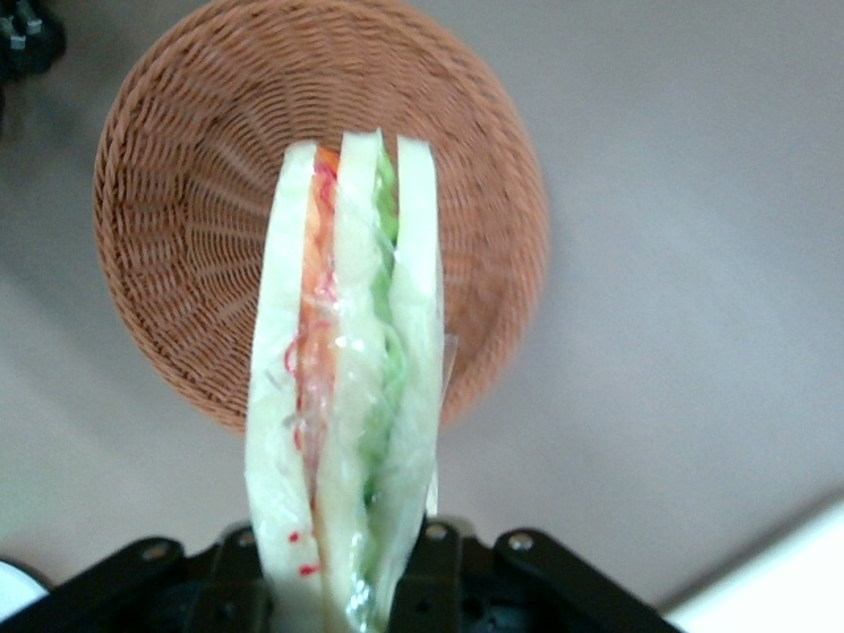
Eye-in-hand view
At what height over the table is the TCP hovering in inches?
8.9 in.
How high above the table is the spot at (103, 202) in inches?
2.3 in.
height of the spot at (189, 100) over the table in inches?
1.1 in.
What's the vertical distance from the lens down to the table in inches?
14.5 in.
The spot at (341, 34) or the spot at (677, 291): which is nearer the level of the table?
The spot at (677, 291).
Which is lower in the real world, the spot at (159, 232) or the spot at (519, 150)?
The spot at (159, 232).
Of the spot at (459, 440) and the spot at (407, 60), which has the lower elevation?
The spot at (459, 440).
